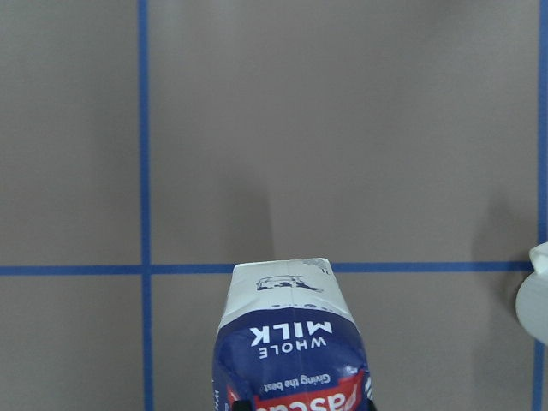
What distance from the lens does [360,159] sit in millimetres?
399

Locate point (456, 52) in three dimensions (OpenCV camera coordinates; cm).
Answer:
(18.0, -15.3, 39.2)

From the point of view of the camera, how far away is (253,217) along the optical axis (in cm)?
40.5

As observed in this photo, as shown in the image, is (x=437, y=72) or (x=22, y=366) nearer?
(x=437, y=72)

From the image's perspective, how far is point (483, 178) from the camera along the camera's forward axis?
39.7 centimetres

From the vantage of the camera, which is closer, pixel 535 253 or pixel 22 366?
pixel 535 253

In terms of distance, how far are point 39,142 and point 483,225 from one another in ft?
1.50

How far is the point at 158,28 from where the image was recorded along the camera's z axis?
0.40m

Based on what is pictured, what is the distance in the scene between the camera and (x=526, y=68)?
39.1 centimetres

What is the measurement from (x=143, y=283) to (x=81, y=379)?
4.85 inches

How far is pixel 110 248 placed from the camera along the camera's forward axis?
1.349ft

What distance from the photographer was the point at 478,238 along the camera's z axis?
0.40m

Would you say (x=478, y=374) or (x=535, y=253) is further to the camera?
(x=478, y=374)

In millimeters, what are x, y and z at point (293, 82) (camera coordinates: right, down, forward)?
(19, -125, 397)

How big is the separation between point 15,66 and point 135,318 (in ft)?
0.94

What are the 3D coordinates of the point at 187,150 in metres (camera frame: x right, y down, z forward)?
(-0.088, -0.058, 0.404)

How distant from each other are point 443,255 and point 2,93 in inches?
18.89

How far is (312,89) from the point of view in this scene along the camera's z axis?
15.63 inches

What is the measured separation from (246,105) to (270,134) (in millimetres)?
38

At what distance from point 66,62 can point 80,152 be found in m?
0.09

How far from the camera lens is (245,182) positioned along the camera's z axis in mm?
404
